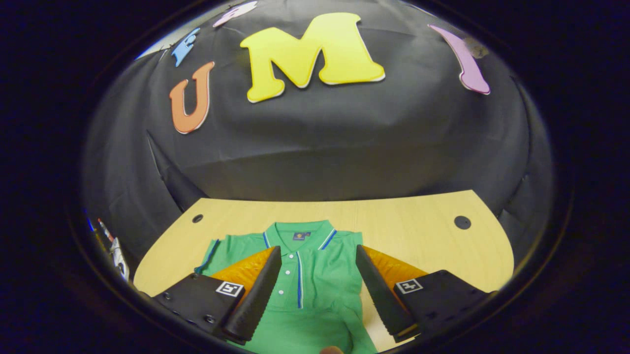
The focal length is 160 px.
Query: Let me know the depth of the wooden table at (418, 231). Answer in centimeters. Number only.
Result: 29.3
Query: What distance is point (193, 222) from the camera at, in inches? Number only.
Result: 17.1
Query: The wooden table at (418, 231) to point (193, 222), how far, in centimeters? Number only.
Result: 70.7
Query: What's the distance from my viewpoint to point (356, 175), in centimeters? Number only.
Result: 40.7
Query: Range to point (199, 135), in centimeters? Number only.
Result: 42.2
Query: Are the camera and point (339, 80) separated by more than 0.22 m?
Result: Yes.
